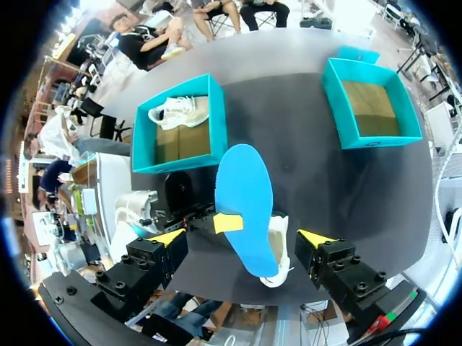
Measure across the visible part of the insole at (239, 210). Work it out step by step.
Actual size ≈ 7.7 cm
Opposite edges: (220, 212), (272, 209)
Size in pixels = sqrt((272 - 220)^2 + (212 - 209)^2) = 52 px
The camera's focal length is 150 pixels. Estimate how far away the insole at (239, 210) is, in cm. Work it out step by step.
Distance from the camera = focal length * actual size / size in pixels = 150 * 7.7 / 52 = 22.2 cm
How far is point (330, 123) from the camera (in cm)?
45.4
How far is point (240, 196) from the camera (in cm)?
21.4
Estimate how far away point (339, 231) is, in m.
0.439
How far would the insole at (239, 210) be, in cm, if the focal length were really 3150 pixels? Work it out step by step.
Distance from the camera = focal length * actual size / size in pixels = 3150 * 7.7 / 52 = 466.4 cm
